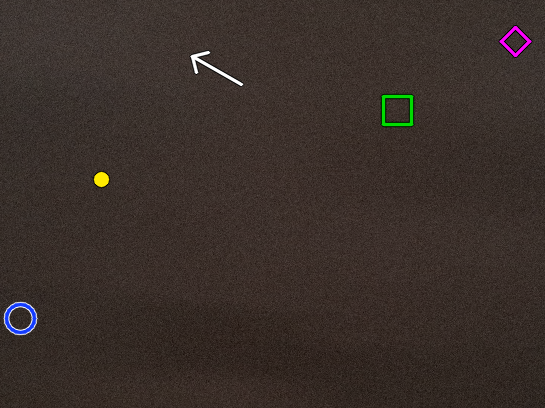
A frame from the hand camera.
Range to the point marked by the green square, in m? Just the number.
0.215
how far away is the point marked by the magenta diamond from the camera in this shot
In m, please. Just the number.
0.207
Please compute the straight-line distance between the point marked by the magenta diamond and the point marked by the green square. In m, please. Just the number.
0.046
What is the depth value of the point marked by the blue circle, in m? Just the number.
0.245
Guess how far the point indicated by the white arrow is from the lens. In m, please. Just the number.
0.219
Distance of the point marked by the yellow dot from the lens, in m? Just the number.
0.231
